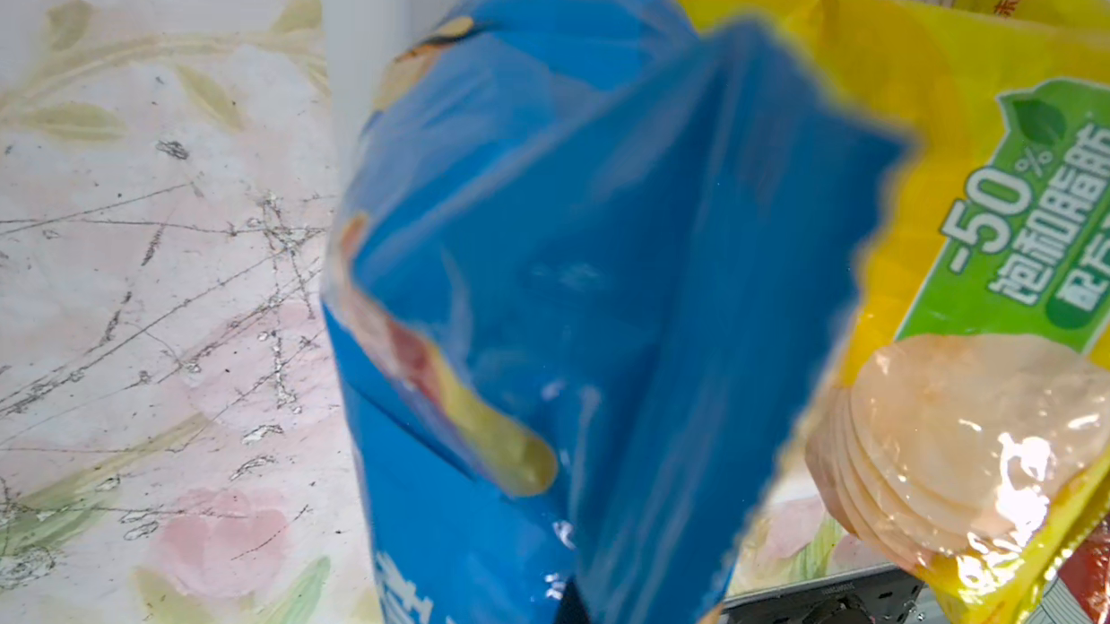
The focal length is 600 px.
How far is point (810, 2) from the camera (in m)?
0.167
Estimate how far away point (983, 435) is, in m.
0.138
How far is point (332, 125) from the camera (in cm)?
23.4
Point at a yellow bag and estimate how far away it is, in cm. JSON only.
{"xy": [1082, 243], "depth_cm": 12.1}
